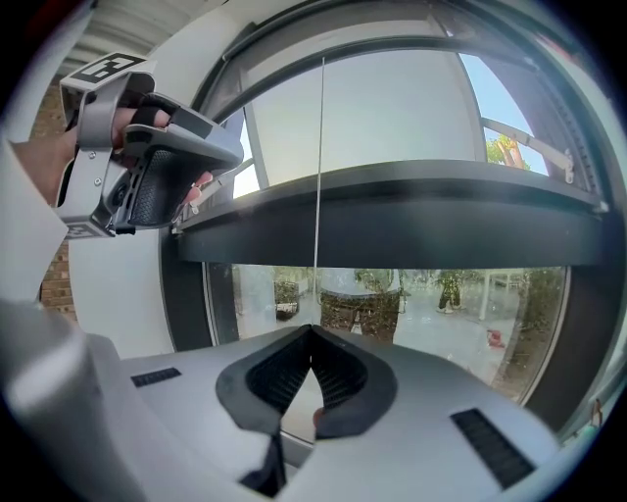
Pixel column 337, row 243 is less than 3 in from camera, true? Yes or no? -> No.
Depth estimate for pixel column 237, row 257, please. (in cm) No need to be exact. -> Approximately 21 cm.
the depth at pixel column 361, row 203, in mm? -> Approximately 131 mm.
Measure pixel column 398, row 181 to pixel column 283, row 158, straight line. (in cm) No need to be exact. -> Approximately 52 cm.
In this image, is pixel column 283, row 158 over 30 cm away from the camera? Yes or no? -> Yes.
